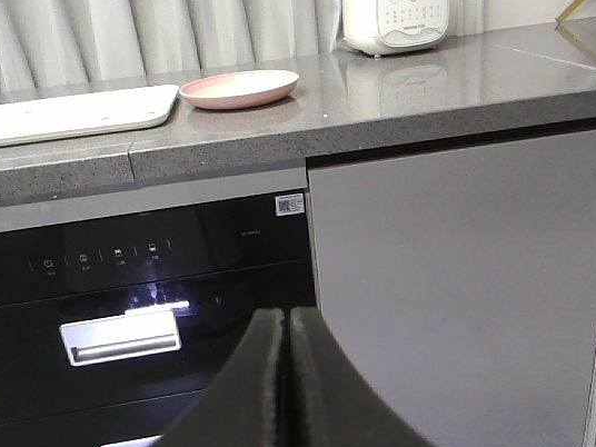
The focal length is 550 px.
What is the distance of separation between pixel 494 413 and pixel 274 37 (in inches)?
36.61

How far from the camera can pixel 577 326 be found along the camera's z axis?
0.933 metres

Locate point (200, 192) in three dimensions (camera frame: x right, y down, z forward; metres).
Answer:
(-0.134, -0.042, 0.753)

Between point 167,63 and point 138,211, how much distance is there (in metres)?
0.659

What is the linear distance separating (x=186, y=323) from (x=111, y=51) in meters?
0.733

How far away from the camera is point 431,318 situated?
2.921 feet

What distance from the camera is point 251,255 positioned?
807 millimetres

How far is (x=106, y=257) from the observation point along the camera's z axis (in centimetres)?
77.7

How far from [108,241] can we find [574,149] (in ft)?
2.198

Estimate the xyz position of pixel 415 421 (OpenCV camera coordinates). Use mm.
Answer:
(205, 348, 981)

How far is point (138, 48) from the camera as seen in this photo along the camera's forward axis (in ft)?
4.135

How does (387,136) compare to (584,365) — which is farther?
(584,365)

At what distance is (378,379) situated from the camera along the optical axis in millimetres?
929

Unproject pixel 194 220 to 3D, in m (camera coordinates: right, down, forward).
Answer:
(-0.146, -0.004, 0.771)

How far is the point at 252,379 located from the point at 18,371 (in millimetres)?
879

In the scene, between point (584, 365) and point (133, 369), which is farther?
point (584, 365)

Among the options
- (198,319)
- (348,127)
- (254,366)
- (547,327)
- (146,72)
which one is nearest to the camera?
(254,366)

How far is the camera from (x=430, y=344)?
91.2 centimetres

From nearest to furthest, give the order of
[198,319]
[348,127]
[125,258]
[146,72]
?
[348,127]
[125,258]
[198,319]
[146,72]

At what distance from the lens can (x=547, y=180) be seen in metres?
0.808

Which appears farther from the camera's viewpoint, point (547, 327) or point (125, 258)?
point (547, 327)

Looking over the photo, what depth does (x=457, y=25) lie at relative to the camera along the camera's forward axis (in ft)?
4.337

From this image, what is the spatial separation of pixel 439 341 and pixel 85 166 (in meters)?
0.608
